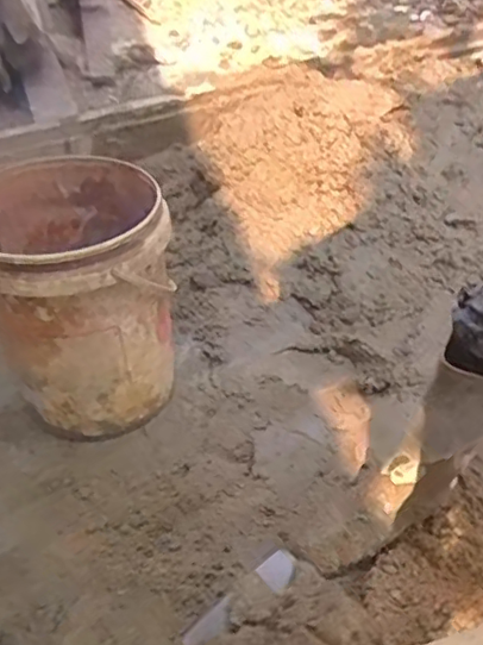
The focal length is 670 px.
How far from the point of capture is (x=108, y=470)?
1.04 meters

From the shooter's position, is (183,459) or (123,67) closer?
(183,459)

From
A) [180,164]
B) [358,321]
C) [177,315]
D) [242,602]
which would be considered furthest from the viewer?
[180,164]

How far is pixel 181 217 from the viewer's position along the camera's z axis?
159.6 cm

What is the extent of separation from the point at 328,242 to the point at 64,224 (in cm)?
49.2

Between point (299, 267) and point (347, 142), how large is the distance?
28.2 cm

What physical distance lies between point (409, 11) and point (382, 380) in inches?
78.60

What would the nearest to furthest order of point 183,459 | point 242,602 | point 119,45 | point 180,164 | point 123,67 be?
point 242,602
point 183,459
point 180,164
point 123,67
point 119,45

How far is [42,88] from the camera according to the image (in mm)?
2171

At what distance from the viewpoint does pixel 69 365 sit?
100.8cm

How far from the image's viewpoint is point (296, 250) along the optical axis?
134.5cm

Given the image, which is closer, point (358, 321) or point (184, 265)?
point (358, 321)

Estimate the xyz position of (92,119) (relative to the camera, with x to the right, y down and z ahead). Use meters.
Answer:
(-0.366, -0.487, 1.754)

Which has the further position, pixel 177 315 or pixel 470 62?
pixel 470 62

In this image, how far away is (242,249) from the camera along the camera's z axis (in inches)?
54.90

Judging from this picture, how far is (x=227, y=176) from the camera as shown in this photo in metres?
1.50

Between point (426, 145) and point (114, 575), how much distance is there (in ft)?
3.32

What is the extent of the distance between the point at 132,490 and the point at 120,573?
153mm

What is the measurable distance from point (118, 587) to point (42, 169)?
25.66 inches

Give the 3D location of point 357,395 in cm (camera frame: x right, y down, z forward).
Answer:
(20.4, 13.0, 116.0)

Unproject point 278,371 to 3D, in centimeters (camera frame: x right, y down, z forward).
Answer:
(6.9, 9.3, 121.7)

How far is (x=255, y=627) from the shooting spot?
683 millimetres

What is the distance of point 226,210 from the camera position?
1454 millimetres
